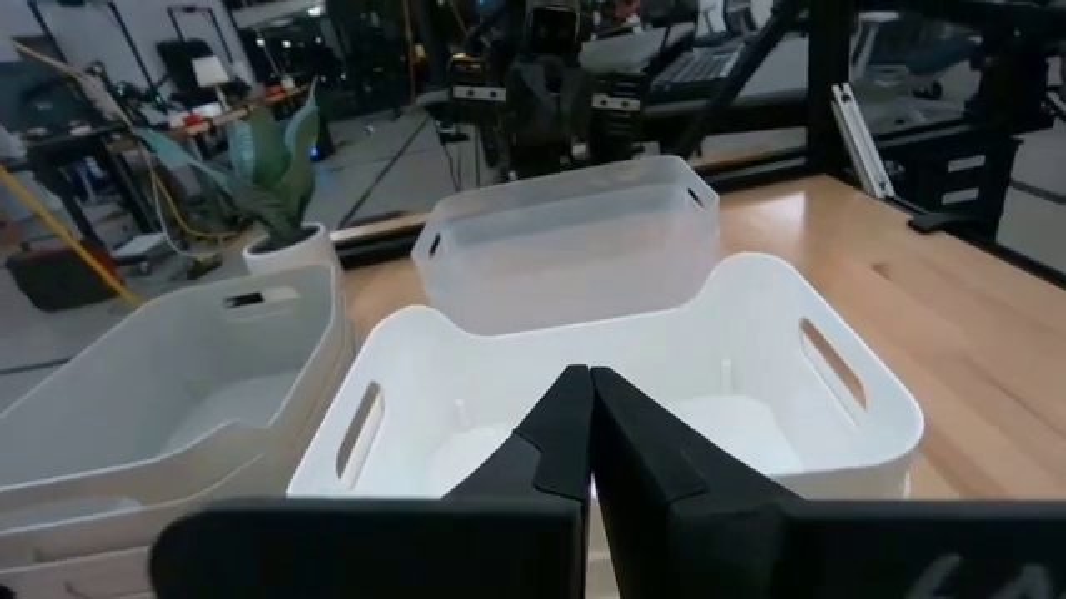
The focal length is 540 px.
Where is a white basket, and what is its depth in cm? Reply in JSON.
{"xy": [572, 218], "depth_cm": 43.6}
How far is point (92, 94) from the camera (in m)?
3.324
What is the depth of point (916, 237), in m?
0.496
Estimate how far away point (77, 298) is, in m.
3.299
